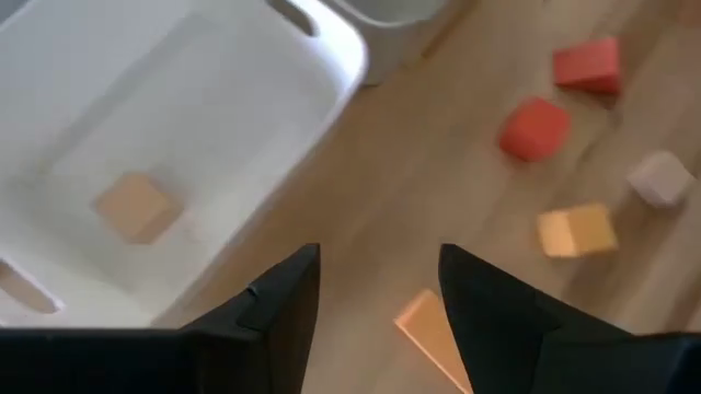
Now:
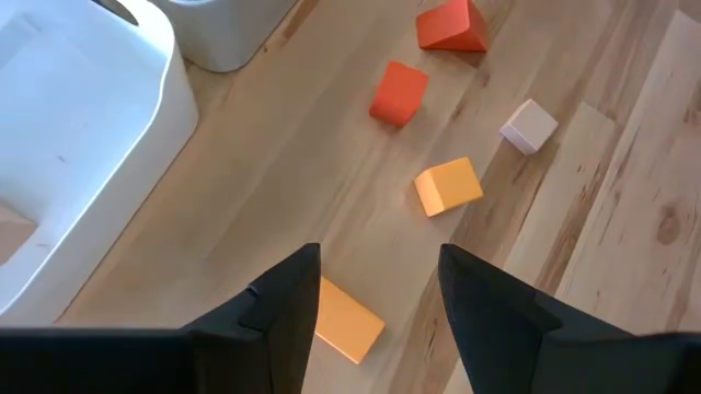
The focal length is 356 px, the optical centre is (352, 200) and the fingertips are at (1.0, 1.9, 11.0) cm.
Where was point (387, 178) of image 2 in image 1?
[509, 214]
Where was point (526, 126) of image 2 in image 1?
[661, 178]
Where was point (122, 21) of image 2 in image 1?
[295, 32]
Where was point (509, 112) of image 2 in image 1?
[640, 159]
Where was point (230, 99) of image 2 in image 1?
[366, 112]
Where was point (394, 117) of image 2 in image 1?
[527, 153]
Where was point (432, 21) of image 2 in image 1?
[570, 60]
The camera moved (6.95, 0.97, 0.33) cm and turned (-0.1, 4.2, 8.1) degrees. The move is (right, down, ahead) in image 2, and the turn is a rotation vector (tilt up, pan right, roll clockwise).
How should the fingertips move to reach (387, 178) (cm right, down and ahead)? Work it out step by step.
Match in image 1: (509, 214)
Lens distortion: small
Without the rotation = (509, 214) rotated by (0.1, -4.2, -8.1) degrees = (479, 193)
Parallax in x = 479 - 387 = 92 px
Pixels from centre = 479 - 352 = 127 px
Depth = (focal length * move right - pixels from centre * move ahead) / parallax = (356 * 6.95 - 127 * 0.33) / 92 = (2474.2 - 41.91) / 92 = 2432.29 / 92 = 26.4 cm
Right of the camera = (x - centre x) * depth / focal length = (387 - 352) * 26.4 / 356 = 2.6 cm
Down from the camera = (y - centre y) * depth / focal length = (178 - 200) * 26.4 / 356 = -1.6 cm
Offset = (right, down, depth) - fingertips = (2.6, -1.6, 26.4) - (1.0, 1.9, 11.0) = (1.6, -3.5, 15.4) cm
Between the fingers? no
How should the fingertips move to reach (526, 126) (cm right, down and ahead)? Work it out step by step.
Match in image 1: (661, 178)
Lens distortion: small
Without the rotation = (661, 178) rotated by (0.1, -4.2, -8.1) degrees = (612, 140)
Parallax in x = 612 - 526 = 86 px
Pixels from centre = 612 - 352 = 260 px
Depth = (focal length * move right - pixels from centre * move ahead) / parallax = (356 * 6.95 - 260 * 0.33) / 86 = (2474.2 - 85.8) / 86 = 2388.4 / 86 = 27.8 cm
Right of the camera = (x - centre x) * depth / focal length = (526 - 352) * 27.8 / 356 = 13.6 cm
Down from the camera = (y - centre y) * depth / focal length = (126 - 200) * 27.8 / 356 = -5.8 cm
Offset = (right, down, depth) - fingertips = (13.6, -5.8, 27.8) - (1.0, 1.9, 11.0) = (12.6, -7.7, 16.8) cm
Between the fingers? no
